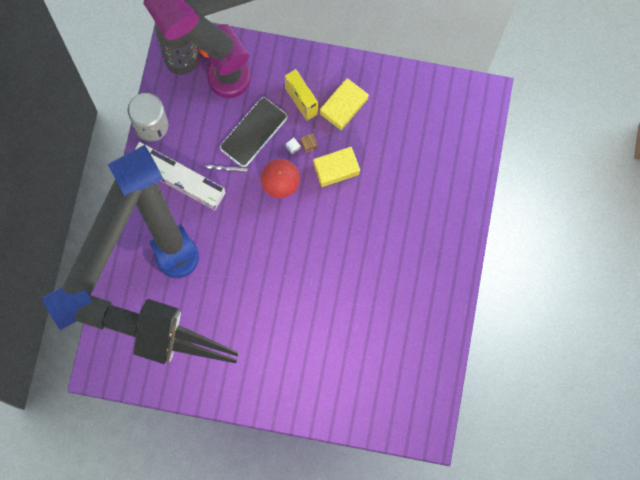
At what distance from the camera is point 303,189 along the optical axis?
2.627 m

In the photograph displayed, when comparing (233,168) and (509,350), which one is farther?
(509,350)

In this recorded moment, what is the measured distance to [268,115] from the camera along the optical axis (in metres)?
2.655

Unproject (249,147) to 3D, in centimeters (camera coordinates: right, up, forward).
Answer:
(-15.2, 19.9, 263.8)

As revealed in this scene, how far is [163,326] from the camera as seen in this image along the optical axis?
2.162 metres

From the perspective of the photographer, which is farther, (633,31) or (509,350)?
(633,31)

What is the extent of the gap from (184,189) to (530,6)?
4.982 feet

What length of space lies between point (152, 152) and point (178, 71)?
19.8 cm

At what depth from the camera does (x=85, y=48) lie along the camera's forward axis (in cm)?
359.2

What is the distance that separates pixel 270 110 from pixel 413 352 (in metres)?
0.606

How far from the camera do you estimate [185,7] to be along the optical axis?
2182mm

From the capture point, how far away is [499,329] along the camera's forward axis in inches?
134.59

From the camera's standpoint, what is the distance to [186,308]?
256.3 cm

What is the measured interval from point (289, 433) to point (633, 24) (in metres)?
1.824

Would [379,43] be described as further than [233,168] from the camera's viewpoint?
Yes

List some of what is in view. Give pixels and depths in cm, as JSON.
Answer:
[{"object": "sponge", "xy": [336, 167], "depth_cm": 259.7}, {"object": "can", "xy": [148, 117], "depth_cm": 254.3}]

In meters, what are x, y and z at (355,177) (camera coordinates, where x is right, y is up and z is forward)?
(0.076, 0.134, 2.635)

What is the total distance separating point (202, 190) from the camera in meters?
2.580
